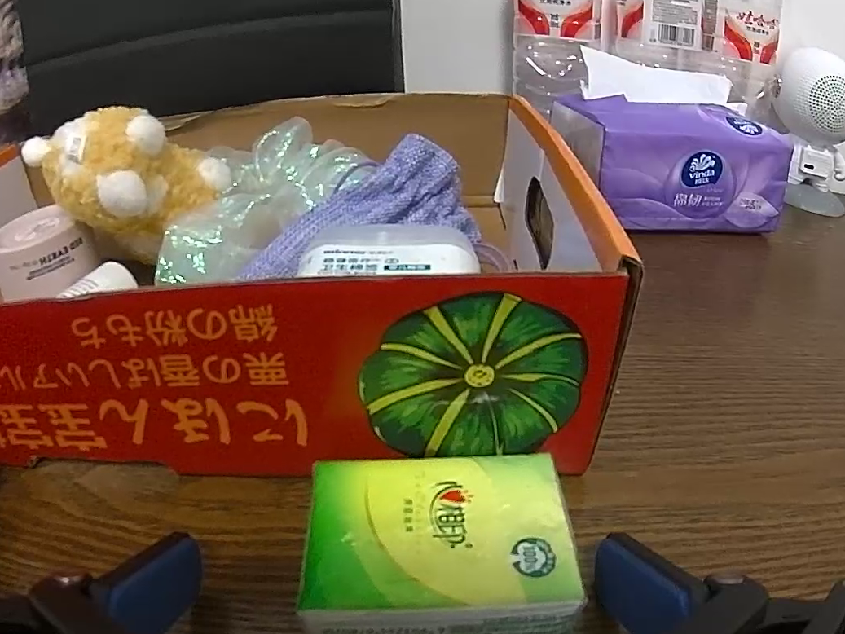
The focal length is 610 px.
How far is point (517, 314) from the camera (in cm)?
14.2
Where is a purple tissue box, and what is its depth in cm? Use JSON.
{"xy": [677, 172], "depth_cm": 30.2}
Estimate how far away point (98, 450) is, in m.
0.181
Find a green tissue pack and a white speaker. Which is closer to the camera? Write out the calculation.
Green tissue pack: at (441, 551), depth ≈ 14.0 cm
White speaker: at (816, 111), depth ≈ 34.3 cm
Compare the depths: 14.0 < 34.3
Closer: green tissue pack
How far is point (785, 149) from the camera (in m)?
0.291
